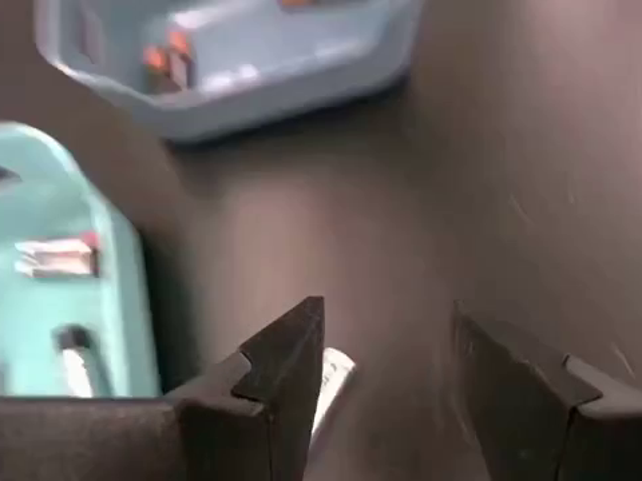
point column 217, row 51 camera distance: 23.6 cm
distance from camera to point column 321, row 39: 22.9 cm
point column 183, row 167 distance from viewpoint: 22.0 cm
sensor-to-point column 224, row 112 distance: 19.6 cm
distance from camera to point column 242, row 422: 5.1 cm
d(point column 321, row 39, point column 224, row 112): 7.3 cm
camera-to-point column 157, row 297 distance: 19.6 cm
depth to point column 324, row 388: 16.7 cm
